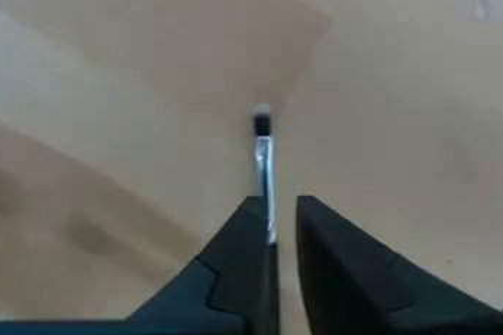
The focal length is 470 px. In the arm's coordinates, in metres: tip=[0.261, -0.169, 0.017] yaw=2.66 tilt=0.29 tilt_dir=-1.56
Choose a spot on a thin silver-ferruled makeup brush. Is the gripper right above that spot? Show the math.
Thin silver-ferruled makeup brush: pixel (261, 158)
Going straight down, the gripper lands at: (293, 193)
Offset right in the image ≈ -0.010 m
Offset up in the image ≈ 0.010 m
Image right, in the arm's axes = (cos(yaw), sin(yaw)) = (cos(2.66), sin(2.66)) = (-0.886, 0.463)
Image up, in the arm's axes = (-sin(yaw), cos(yaw)) = (-0.463, -0.886)
Move = offset right × image right + offset up × image up = -0.010 × (-0.886, 0.463) + 0.010 × (-0.463, -0.886) = (0.004, -0.013) m
Goal = tip + move = (0.261, -0.169) + (0.004, -0.013) = (0.265, -0.182) m
Length of the move = √(0.004² + (-0.013)²) = 0.014 m
Lined up (within 0.02 m)? 0.014 < 0.02, so yes
